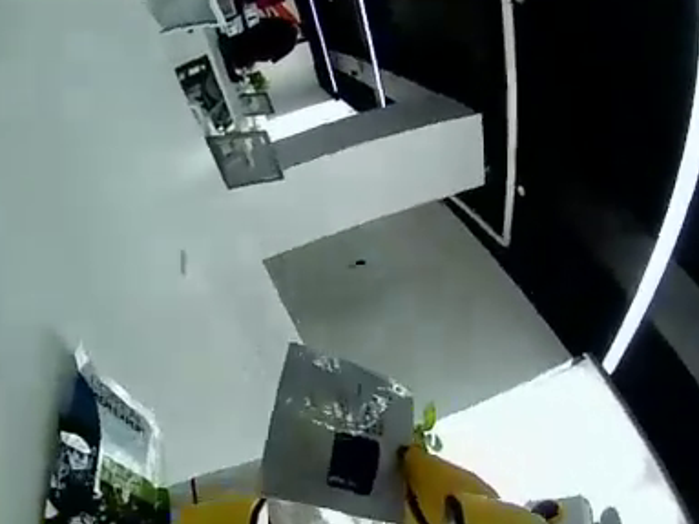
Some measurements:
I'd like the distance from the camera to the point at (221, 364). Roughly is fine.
About 50 centimetres
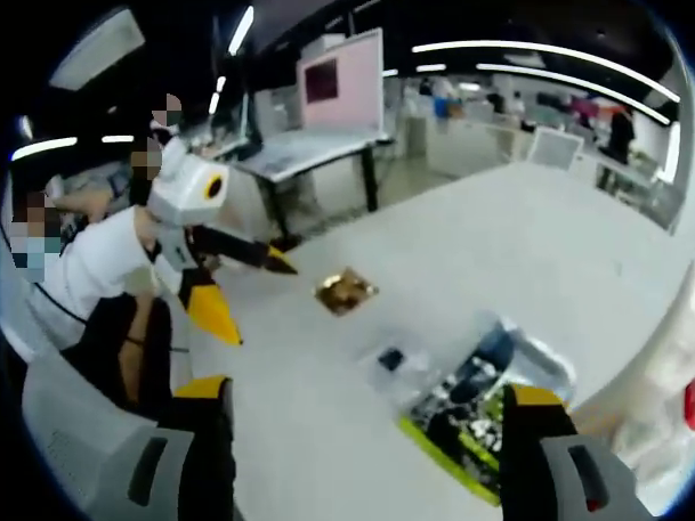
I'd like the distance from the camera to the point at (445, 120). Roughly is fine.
About 210 centimetres
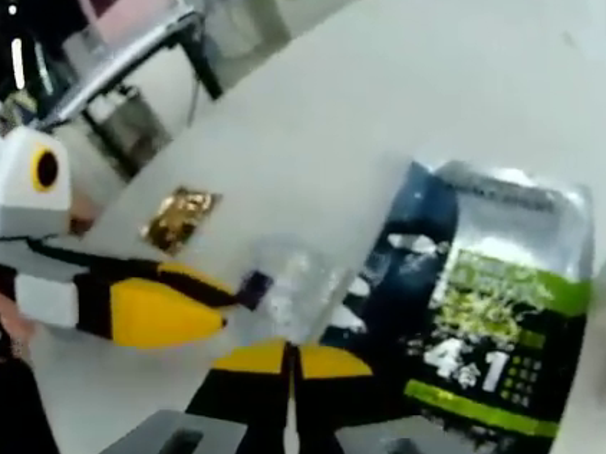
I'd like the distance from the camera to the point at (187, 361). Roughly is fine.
About 15 centimetres
